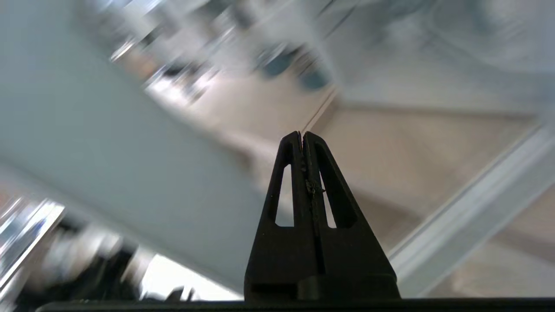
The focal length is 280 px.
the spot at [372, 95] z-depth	54.6 cm.
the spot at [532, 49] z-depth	37.7 cm.
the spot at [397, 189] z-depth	43.8 cm.
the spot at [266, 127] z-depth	76.9 cm.
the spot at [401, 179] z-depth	44.4 cm.
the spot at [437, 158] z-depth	42.9 cm.
